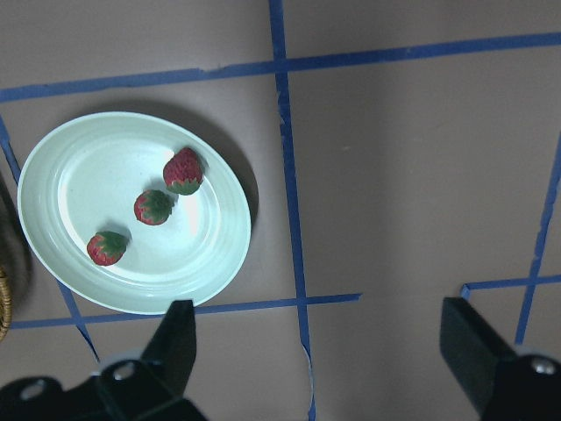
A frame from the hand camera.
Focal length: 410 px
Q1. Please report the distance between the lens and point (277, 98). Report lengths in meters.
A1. 0.333 m.

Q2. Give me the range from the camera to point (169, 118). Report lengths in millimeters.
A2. 339 mm.

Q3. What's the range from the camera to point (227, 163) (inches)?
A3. 14.1 in.

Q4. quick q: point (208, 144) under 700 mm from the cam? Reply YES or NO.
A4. YES.

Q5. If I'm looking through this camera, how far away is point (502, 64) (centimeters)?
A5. 32.4 cm.

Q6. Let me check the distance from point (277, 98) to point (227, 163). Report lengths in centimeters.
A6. 7.1 cm.

